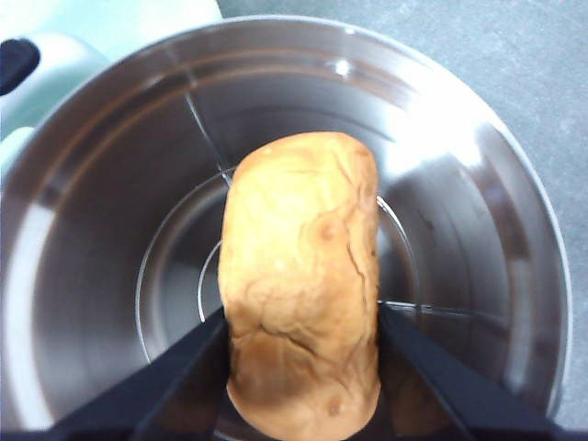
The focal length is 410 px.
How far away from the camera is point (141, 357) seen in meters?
0.157

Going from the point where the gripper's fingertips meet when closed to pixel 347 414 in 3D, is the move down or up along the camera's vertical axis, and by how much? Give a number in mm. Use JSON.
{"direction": "down", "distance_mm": 19}

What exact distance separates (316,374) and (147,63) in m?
0.097

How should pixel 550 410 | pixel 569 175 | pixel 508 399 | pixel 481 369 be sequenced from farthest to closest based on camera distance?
pixel 569 175
pixel 481 369
pixel 550 410
pixel 508 399

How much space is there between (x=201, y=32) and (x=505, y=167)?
9.1 centimetres

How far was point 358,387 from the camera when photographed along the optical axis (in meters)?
0.103

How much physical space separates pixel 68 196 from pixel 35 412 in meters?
0.062

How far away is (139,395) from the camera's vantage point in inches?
3.01

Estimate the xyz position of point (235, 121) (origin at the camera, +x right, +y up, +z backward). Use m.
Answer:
(-0.023, 0.034, -0.145)

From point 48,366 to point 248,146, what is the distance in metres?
0.094

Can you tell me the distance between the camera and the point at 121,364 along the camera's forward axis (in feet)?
0.481

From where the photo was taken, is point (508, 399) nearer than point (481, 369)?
Yes

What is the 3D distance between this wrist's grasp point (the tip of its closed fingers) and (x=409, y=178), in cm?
5.7

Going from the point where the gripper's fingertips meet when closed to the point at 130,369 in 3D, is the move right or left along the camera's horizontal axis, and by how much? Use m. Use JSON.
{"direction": "left", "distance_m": 0.062}

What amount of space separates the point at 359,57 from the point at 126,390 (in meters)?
0.102

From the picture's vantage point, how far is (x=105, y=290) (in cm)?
14.7

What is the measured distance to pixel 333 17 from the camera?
0.282 m

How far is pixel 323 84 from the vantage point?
0.130 m

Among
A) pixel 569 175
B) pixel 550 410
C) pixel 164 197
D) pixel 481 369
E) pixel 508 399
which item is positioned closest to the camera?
pixel 508 399

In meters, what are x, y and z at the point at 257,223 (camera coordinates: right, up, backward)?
(-0.011, -0.001, -0.102)

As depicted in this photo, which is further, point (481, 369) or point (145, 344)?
point (145, 344)

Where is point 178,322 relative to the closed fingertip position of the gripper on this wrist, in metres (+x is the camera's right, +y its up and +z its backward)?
(-0.052, -0.013, -0.049)

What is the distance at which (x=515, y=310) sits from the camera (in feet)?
0.366

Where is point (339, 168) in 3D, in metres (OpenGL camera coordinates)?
(0.010, 0.013, -0.105)

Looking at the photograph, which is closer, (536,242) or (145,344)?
(536,242)

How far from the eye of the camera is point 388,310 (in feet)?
0.373
